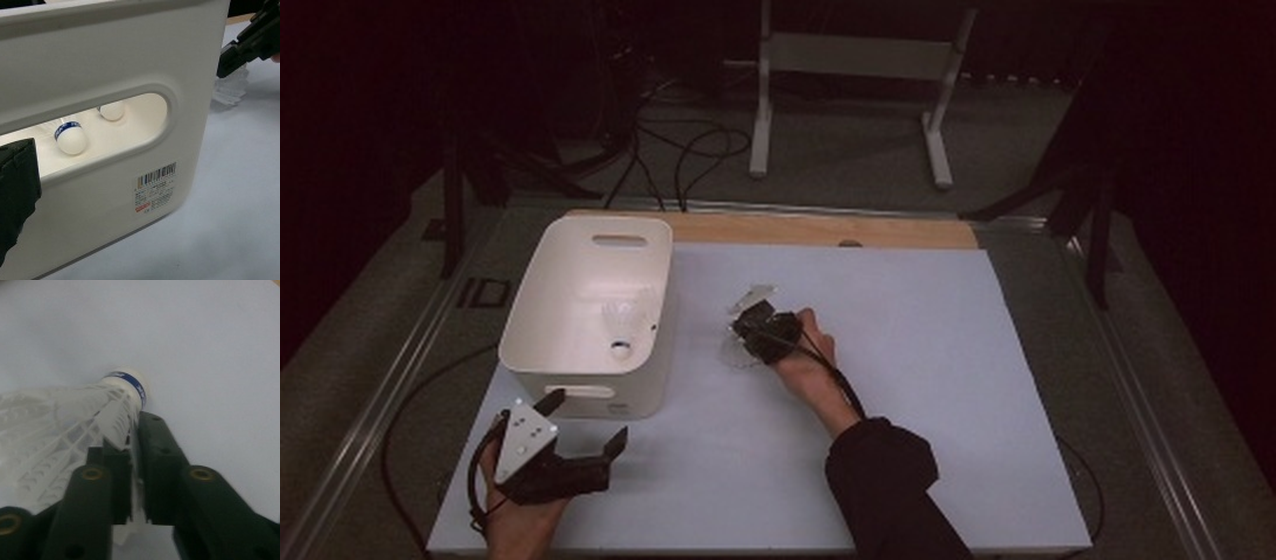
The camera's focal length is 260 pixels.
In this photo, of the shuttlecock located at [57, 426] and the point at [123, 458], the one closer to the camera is the point at [123, 458].
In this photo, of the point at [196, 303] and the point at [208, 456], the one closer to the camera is the point at [208, 456].
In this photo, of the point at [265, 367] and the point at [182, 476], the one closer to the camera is the point at [182, 476].
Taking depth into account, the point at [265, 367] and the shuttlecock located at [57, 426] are 15.5 cm apart.
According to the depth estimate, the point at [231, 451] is 15.9 cm from the camera.
